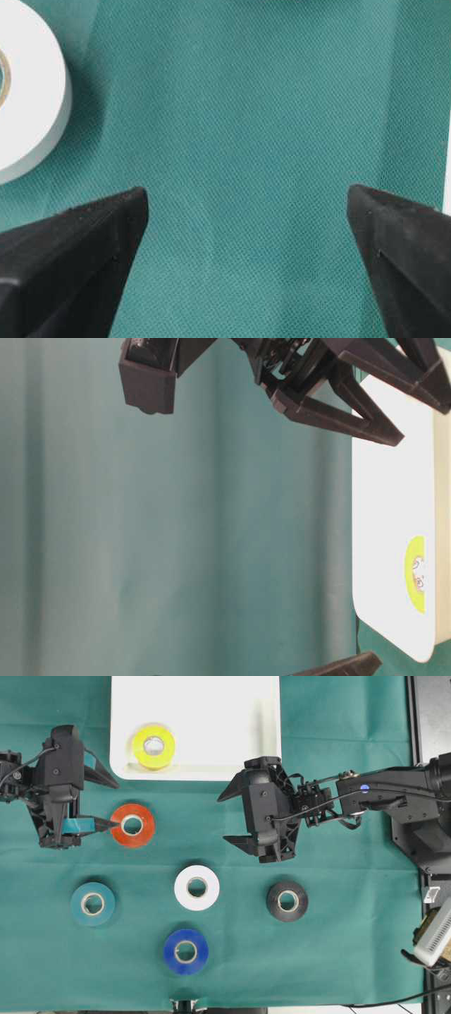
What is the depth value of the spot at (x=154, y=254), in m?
0.245
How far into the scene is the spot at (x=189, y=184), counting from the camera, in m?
0.253
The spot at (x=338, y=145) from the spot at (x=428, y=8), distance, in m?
0.080
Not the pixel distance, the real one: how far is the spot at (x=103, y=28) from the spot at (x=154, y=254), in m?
0.097
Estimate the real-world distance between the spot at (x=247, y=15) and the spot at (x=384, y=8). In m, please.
0.063
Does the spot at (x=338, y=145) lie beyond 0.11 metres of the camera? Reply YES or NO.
YES
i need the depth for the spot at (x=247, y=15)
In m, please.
0.272
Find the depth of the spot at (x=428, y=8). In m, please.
0.282
